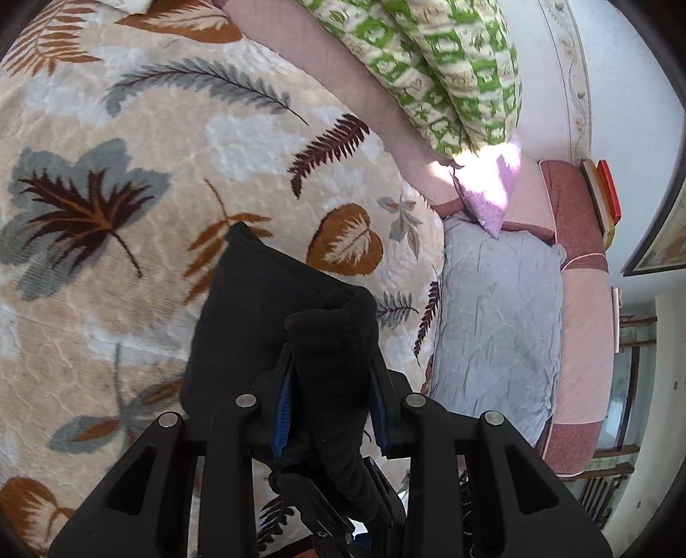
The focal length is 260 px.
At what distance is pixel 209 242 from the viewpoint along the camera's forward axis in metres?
0.214

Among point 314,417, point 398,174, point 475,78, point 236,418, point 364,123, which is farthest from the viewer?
point 398,174

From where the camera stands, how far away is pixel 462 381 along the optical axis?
491mm

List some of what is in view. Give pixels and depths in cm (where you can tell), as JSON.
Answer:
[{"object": "purple cloth", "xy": [492, 189], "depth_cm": 50.4}, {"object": "black pants", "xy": [257, 309]}, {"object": "leaf-patterned blanket", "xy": [127, 171], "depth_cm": 15.4}, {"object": "pink sheet", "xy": [343, 87], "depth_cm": 33.3}]

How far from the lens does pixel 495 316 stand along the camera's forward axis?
0.518m

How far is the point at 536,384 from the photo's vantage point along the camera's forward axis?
1.503ft

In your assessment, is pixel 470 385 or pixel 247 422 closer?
pixel 247 422

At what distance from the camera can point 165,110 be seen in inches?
6.74

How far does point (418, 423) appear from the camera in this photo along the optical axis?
6.6 cm

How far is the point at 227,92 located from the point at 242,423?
0.307 metres

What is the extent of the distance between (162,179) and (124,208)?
42 mm

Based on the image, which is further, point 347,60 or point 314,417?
point 347,60

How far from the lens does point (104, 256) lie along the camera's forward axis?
143 millimetres

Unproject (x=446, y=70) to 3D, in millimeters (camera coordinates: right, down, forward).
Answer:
(130, -237, 203)

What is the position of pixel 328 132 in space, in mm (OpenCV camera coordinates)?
(-2, -220, 345)

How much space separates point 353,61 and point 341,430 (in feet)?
1.402

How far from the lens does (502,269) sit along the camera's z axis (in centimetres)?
54.5

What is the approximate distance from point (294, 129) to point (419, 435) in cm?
33.9
